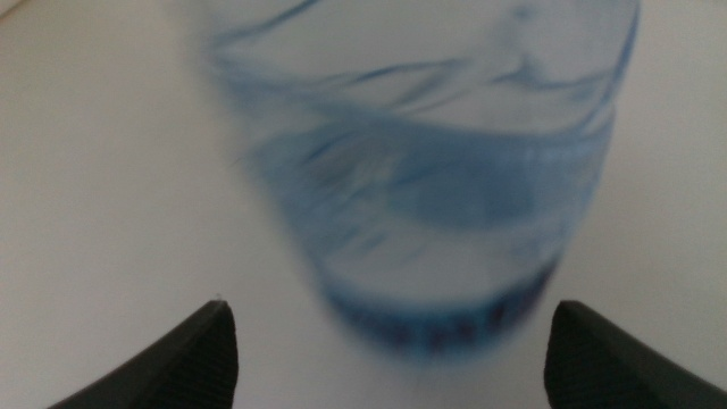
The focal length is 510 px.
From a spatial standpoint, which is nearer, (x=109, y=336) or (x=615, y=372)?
(x=615, y=372)

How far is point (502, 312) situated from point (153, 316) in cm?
11.6

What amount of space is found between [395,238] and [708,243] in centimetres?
10.4

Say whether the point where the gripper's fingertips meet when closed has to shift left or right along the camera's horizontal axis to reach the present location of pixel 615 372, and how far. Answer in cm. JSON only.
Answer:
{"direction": "right", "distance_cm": 3.7}

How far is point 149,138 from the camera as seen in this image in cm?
21.5

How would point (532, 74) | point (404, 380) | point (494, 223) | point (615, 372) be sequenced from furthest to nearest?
point (532, 74), point (494, 223), point (404, 380), point (615, 372)

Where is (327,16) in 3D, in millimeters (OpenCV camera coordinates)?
(-17, -90, 247)

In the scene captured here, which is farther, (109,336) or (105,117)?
(105,117)

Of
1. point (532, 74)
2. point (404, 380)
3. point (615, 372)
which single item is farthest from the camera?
point (532, 74)

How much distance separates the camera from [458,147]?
0.20 metres

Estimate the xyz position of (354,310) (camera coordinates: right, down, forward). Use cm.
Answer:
(-0.3, 3.5, 17.0)

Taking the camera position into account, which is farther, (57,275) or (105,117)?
(105,117)

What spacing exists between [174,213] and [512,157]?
0.427 ft

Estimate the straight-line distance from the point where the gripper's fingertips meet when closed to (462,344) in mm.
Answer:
51

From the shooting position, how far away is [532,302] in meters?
0.17

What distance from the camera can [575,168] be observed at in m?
0.19

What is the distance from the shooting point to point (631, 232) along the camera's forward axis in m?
0.18

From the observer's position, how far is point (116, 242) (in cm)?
19.0

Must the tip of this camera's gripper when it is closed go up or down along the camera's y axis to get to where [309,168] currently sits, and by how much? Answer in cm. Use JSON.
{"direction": "up", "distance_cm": 4.5}

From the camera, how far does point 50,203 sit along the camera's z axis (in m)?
0.20

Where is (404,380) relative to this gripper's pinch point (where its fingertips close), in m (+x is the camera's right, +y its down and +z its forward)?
(0.006, 0.022, 0.039)

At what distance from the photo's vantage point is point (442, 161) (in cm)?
19.8

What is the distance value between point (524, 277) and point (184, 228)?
122 mm

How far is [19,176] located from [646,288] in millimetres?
238

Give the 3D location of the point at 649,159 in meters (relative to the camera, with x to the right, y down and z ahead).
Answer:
(0.105, -0.016, 0.191)

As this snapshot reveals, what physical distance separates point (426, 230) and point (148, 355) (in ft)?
0.37

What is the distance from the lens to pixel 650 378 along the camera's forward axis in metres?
0.08
